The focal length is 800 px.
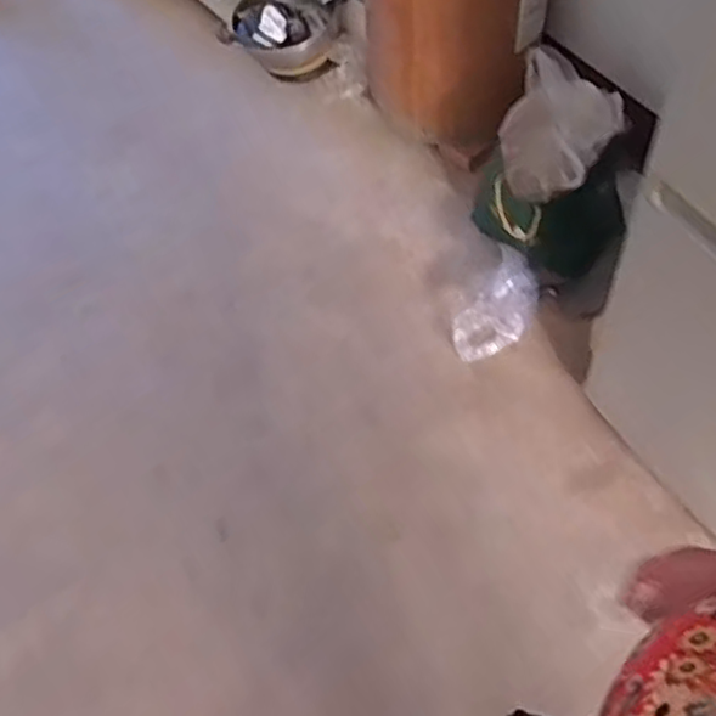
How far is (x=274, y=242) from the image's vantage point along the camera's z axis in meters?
1.891

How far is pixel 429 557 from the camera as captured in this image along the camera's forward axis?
4.919 ft

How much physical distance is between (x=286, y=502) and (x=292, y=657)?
287 millimetres

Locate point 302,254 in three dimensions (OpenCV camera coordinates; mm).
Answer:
(-126, -246, 1872)

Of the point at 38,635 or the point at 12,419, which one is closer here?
the point at 38,635

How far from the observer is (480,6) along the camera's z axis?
1574 mm

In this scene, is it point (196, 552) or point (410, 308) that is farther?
point (410, 308)

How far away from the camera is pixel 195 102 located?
204.5cm

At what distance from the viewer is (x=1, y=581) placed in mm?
1654

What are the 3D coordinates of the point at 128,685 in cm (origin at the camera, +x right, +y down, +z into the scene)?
(-36.8, 52.4, 145.9)

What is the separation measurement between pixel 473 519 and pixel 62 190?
1284 mm

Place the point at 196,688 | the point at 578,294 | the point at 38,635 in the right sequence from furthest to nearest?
the point at 578,294 > the point at 38,635 > the point at 196,688

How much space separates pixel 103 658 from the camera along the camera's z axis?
1.506 metres

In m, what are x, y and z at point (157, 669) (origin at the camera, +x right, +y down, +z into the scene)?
(-0.323, 0.503, 1.462)

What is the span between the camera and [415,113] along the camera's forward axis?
1942mm

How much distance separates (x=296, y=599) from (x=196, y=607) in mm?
178

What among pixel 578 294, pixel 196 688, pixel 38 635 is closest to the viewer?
pixel 196 688

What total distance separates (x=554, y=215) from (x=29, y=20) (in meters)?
1.769

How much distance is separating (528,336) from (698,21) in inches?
28.11

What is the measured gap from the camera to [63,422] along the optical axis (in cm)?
181.2

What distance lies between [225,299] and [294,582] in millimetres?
671

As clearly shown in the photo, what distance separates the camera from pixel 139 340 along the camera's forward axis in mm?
1878

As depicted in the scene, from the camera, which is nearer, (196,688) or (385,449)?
(196,688)
